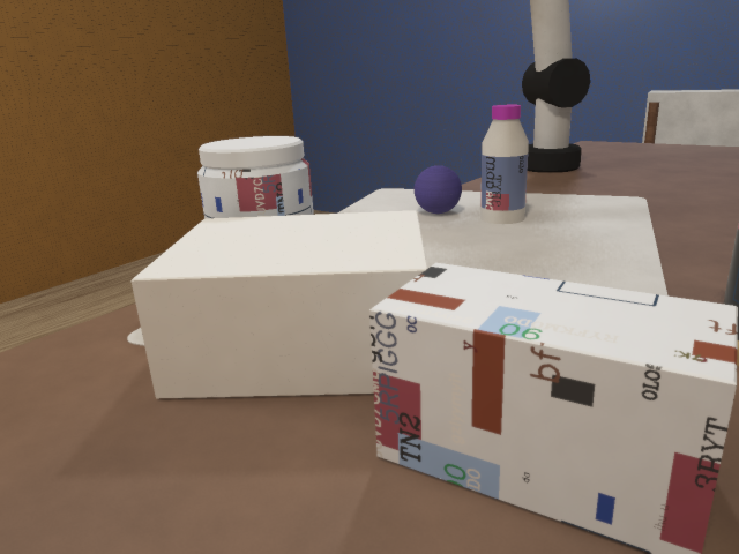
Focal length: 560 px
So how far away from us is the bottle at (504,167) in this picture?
0.600 metres

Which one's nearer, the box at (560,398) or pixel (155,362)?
the box at (560,398)

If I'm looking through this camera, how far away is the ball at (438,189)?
0.644 metres

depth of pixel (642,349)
0.192 metres

